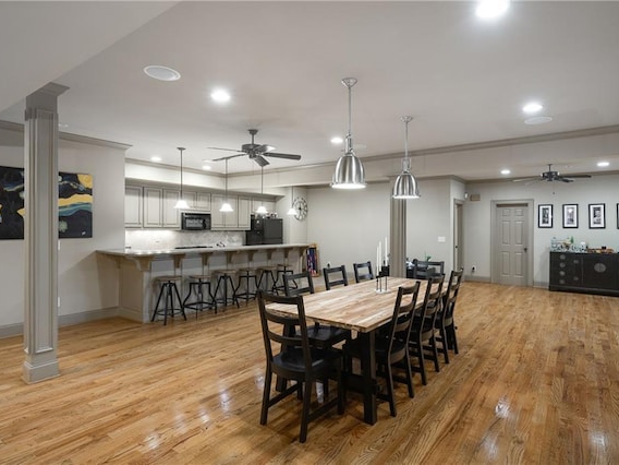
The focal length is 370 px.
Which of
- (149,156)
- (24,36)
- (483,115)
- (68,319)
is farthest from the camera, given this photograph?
(149,156)

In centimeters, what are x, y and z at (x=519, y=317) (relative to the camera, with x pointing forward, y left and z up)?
(549, -322, -129)

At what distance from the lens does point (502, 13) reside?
2.05 meters

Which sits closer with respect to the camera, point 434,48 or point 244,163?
point 434,48

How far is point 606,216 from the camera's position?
743cm

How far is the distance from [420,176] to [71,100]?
4683 mm

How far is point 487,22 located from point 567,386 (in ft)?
9.92

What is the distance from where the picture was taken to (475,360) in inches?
147

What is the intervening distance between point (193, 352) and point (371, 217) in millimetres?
6376

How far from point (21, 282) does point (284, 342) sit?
415 cm

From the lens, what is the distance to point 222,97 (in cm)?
355

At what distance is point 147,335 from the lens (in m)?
4.73

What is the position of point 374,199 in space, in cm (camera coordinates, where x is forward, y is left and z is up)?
(944, -169, 87)

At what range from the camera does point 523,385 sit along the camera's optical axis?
314cm

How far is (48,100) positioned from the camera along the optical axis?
3.31 m

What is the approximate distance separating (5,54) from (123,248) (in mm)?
3995

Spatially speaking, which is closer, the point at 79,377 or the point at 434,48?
the point at 434,48

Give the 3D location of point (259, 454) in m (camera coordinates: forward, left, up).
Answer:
(2.24, 0.30, -1.35)

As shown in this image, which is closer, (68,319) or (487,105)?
(487,105)

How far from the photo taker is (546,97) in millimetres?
3365

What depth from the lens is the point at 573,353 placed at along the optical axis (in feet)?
12.9

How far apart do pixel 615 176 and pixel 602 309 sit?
312 centimetres

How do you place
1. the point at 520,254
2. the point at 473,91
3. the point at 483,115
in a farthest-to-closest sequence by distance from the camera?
the point at 520,254, the point at 483,115, the point at 473,91
